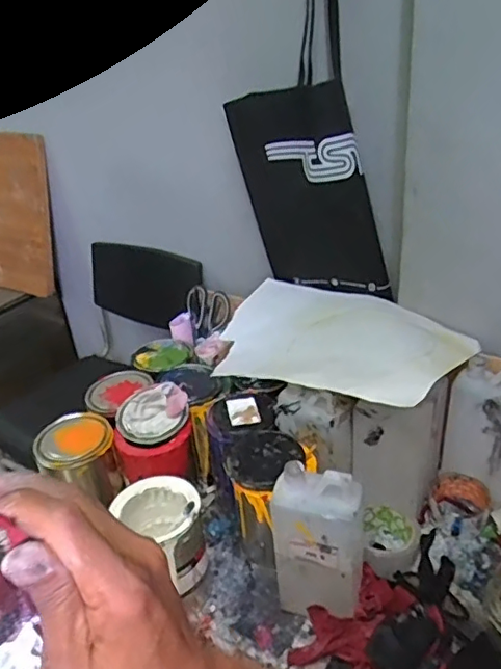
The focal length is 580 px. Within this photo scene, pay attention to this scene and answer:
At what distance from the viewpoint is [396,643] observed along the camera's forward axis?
0.664 meters

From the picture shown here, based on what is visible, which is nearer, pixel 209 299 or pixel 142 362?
pixel 142 362

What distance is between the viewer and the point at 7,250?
142.7cm

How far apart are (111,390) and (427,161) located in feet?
2.036

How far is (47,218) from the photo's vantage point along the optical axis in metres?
1.379

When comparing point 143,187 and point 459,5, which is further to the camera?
point 143,187

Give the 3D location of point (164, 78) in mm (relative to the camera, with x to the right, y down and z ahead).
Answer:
(-160, -478, 1083)

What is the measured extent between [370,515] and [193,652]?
0.565m

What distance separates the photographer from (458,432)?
812mm

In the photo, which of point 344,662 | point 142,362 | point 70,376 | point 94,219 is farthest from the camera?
point 70,376

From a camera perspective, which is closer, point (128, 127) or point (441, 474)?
point (441, 474)

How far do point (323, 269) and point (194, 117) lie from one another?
373 mm

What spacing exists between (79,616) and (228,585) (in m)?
0.529

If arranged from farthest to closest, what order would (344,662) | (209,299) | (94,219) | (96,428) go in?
(94,219) → (209,299) → (96,428) → (344,662)

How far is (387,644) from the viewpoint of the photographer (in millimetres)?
663

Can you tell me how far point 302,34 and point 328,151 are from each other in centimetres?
17.8

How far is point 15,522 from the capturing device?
0.895 ft

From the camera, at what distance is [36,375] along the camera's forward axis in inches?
57.74

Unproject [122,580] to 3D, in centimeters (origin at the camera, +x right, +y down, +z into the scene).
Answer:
(-5.8, 11.1, 26.7)

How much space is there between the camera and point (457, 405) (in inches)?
31.35

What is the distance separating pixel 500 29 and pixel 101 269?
0.921 m

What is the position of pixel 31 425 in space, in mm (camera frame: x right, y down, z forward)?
(-542, 225, 1458)

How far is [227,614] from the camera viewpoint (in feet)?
2.390
